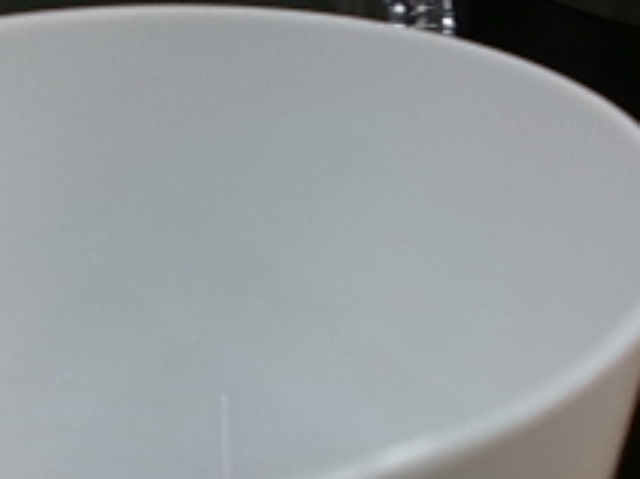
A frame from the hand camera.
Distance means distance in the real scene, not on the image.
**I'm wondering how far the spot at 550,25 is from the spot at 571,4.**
About 1.9 centimetres.

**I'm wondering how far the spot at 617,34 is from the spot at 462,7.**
About 12.8 centimetres.

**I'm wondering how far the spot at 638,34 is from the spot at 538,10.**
About 7.4 centimetres.

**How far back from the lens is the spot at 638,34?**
Close to 31.0 centimetres.

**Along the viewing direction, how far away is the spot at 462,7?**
Approximately 43.6 centimetres.

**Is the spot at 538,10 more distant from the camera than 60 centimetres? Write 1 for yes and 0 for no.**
0

